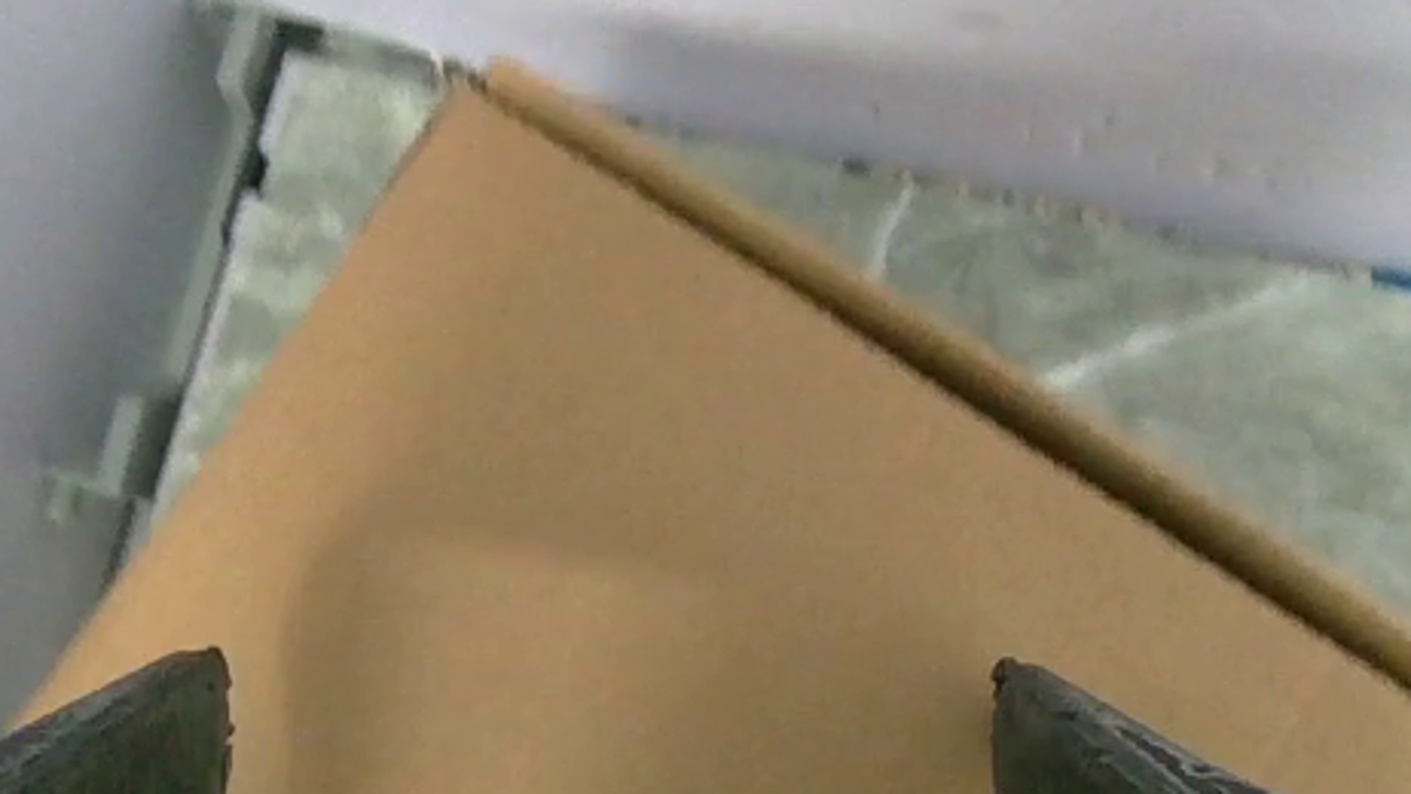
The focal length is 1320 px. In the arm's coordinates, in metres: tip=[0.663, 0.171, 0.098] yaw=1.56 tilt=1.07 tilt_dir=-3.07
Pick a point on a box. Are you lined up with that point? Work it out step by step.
Box: at (621, 535)
Going straight down, the gripper lands at: (615, 685)
Gap right in the picture ≈ 0.000 m
Gap up in the picture ≈ 0.018 m
Picture right, in the arm's axes = (cos(yaw), sin(yaw)) = (cos(1.56), sin(1.56)) = (0.011, 1.000)
Picture up, in the arm's axes = (-sin(yaw), cos(yaw)) = (-1.000, 0.011)
Move = gap right * picture right + gap up * picture up = 0.000 * (0.011, 1.000) + 0.018 * (-1.000, 0.011) = (-0.018, 0.000) m
Goal = tip + move = (0.663, 0.171) + (-0.018, 0.000) = (0.645, 0.171) m
Distance to move = sqrt((-0.018)^2 + 0.000^2) = 0.018 m
Lined up (within 0.02 m)? 0.018 < 0.02, so yes
